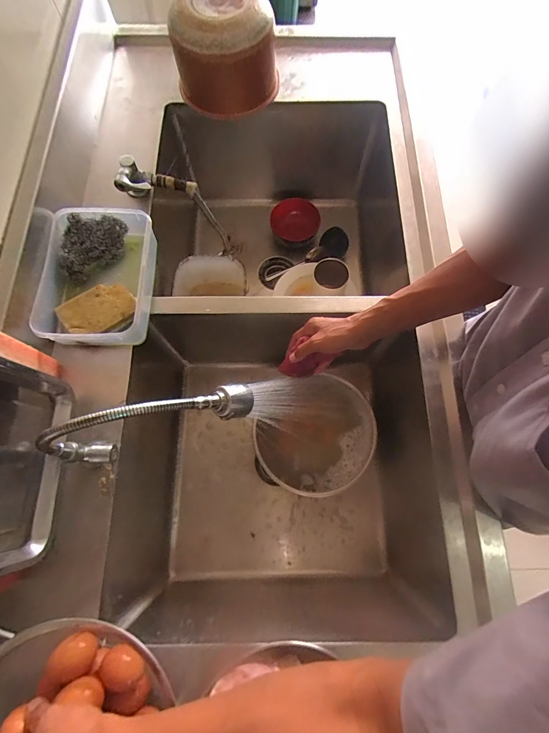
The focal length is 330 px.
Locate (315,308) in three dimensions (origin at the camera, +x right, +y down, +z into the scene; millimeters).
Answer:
(76, -104, 602)

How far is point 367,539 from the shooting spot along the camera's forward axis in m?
0.735

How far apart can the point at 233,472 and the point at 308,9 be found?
2627mm

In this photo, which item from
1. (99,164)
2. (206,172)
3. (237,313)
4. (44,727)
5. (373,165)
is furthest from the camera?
(206,172)

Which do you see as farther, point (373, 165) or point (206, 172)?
point (206, 172)

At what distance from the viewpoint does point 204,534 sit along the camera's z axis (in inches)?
28.91

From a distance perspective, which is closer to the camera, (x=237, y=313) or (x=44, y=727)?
(x=44, y=727)

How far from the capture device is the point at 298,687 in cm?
26.6

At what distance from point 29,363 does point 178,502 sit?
1.397ft

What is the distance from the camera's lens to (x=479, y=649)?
0.194 metres

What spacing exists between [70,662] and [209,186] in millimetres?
1189

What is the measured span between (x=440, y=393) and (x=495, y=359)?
197mm

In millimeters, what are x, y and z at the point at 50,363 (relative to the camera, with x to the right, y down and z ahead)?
(-359, -3, 544)

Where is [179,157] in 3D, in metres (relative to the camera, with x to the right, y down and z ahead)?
(-0.263, -0.580, 0.944)

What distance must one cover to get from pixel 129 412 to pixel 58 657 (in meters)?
0.300

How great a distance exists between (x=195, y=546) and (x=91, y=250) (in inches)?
24.66

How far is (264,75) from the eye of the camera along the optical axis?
2.374 feet

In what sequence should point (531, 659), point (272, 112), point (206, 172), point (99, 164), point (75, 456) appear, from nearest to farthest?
point (531, 659) → point (75, 456) → point (99, 164) → point (272, 112) → point (206, 172)

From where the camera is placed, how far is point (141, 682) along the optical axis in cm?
39.5

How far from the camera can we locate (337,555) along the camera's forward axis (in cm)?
72.8

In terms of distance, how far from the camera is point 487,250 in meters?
0.432

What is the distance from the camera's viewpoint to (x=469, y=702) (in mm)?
176
